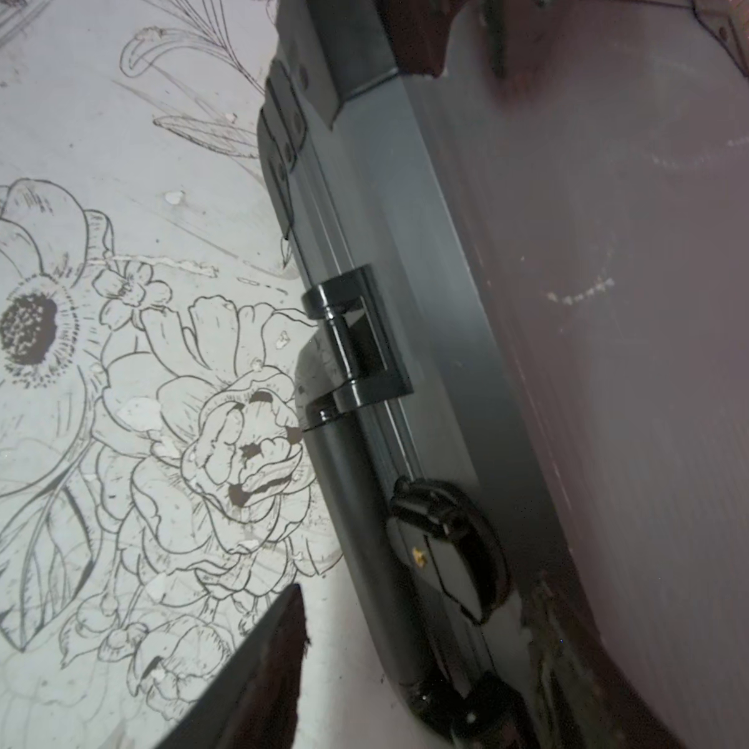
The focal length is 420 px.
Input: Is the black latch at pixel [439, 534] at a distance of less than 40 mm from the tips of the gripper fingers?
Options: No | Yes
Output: Yes
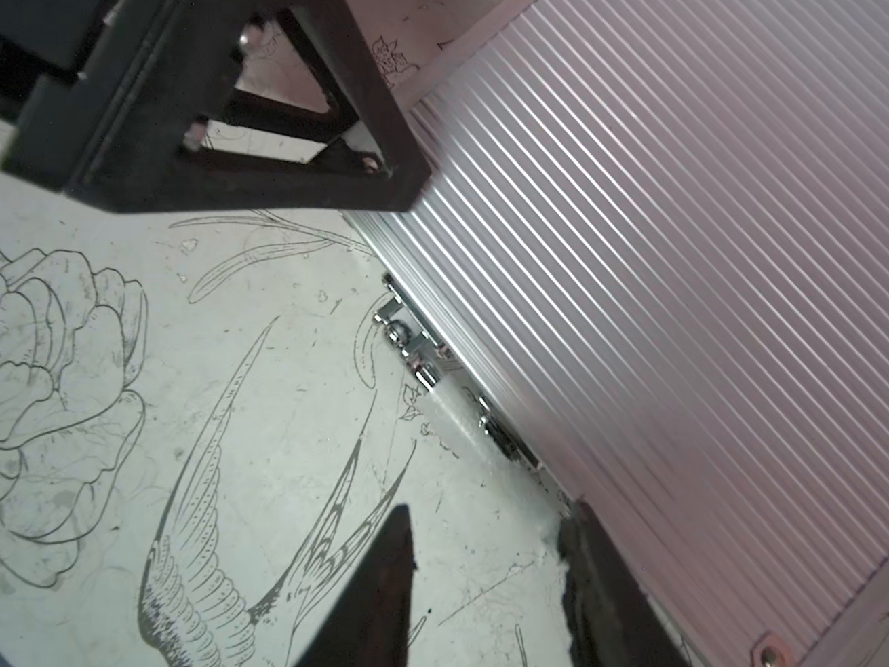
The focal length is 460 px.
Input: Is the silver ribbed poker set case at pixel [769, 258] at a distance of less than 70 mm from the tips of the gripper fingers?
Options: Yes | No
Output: No
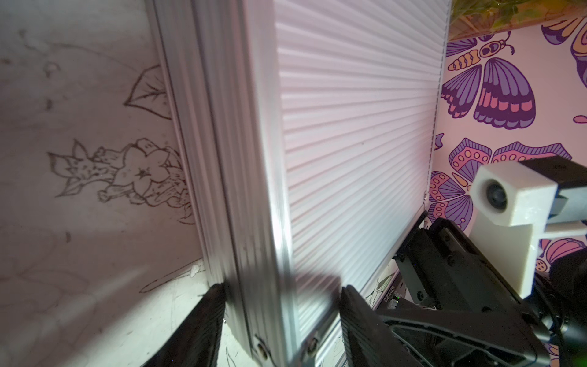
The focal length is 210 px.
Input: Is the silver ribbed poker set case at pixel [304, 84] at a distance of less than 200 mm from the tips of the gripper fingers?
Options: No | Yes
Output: Yes
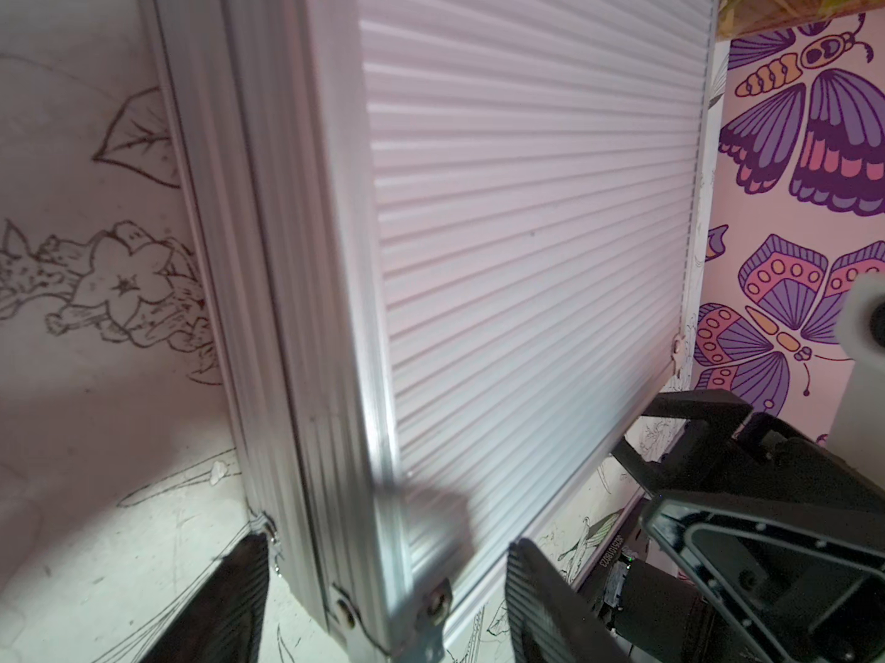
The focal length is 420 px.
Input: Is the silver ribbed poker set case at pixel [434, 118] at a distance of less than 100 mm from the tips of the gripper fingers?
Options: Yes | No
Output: Yes
